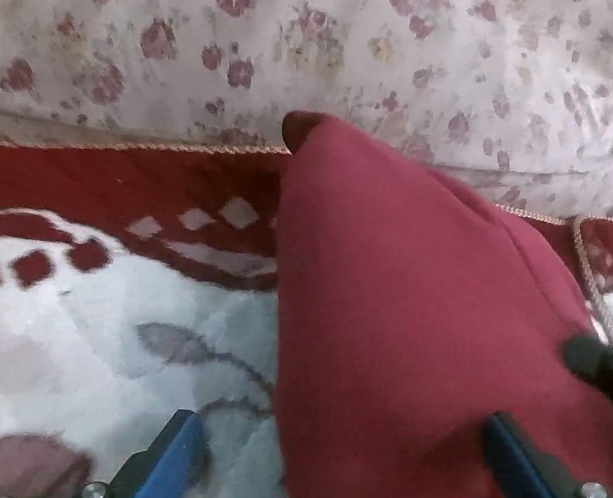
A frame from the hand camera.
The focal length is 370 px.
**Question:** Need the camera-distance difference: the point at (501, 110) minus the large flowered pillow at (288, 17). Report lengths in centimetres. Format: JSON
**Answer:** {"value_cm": 7.9}

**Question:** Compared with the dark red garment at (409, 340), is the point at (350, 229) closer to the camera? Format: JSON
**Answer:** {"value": false}

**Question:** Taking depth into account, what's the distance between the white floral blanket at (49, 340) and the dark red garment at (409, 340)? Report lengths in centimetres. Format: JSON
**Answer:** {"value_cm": 14.2}

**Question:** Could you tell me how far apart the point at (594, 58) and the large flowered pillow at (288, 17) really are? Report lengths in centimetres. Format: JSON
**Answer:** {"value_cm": 42.7}

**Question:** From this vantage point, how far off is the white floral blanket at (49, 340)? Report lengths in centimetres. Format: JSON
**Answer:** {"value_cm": 12.1}

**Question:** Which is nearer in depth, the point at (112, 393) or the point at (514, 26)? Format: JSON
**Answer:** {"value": "point at (112, 393)"}

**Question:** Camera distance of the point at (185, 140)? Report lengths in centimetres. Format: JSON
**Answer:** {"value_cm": 26.2}

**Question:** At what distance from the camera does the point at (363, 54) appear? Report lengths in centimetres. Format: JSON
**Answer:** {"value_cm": 26.1}

